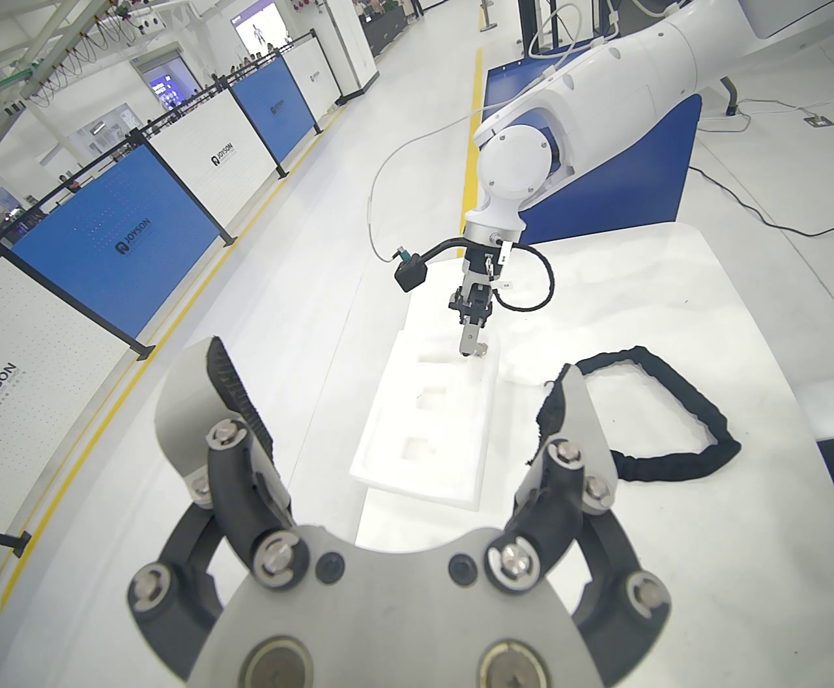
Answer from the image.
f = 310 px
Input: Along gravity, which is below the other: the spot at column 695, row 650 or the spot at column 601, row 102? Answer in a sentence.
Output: Of the spot at column 695, row 650 and the spot at column 601, row 102, the spot at column 695, row 650 is lower.
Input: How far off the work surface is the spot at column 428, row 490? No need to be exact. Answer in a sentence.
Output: The spot at column 428, row 490 is 3 cm above the work surface.
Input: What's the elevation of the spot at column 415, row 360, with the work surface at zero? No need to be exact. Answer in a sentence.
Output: Measured up from the work surface, the spot at column 415, row 360 is at 3 cm.
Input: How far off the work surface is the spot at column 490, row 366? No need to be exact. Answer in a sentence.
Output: Relative to the work surface, the height of the spot at column 490, row 366 is 4 cm.
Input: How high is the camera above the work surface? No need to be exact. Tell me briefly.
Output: The lens's height over the work surface is 48 cm.
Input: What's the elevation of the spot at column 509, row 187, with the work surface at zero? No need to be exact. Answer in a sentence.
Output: Measured up from the work surface, the spot at column 509, row 187 is at 30 cm.
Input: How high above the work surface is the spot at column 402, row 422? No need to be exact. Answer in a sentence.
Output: Relative to the work surface, the height of the spot at column 402, row 422 is 3 cm.
